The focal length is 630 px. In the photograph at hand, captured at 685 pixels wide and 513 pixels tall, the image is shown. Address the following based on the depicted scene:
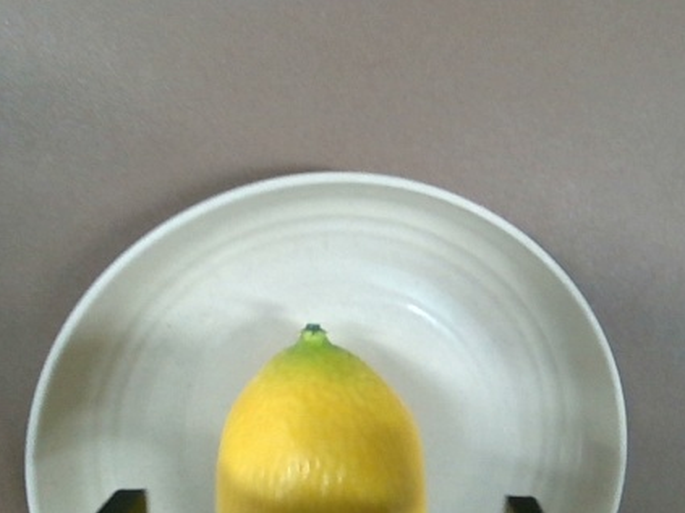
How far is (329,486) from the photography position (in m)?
0.159

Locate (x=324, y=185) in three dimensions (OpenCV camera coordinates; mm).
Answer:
(-5, -22, 196)

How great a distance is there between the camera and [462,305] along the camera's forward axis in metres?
0.212

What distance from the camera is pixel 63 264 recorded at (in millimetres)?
213

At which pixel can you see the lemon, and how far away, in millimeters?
[321, 486], 159 millimeters

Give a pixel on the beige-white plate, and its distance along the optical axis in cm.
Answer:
(491, 316), 21.2 cm

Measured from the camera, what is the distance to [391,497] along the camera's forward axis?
162 mm

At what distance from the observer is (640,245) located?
22.8 cm

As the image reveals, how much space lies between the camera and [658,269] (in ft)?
0.752

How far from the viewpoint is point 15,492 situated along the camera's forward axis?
22.1 cm

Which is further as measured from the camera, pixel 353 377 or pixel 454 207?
pixel 454 207

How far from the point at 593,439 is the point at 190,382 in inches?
5.53

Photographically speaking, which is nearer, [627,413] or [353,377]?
[353,377]

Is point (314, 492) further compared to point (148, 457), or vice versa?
point (148, 457)

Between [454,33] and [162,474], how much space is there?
0.180 m

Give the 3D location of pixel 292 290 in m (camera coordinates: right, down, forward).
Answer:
(-0.017, 0.011, 0.210)

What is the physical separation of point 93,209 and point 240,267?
5.4 centimetres

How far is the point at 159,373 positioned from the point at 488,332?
4.39 inches

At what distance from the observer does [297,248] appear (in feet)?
0.673
